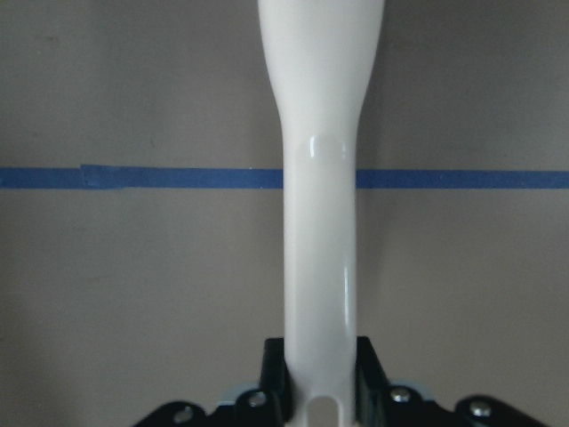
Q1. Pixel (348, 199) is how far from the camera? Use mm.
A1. 134 millimeters

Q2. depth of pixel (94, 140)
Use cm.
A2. 17.9 centimeters

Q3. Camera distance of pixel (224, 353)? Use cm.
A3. 22.8 centimeters

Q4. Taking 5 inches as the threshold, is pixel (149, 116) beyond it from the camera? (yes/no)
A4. Yes

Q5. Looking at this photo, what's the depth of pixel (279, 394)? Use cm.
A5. 11.9 centimeters

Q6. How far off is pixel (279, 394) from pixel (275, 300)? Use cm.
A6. 10.1 centimeters

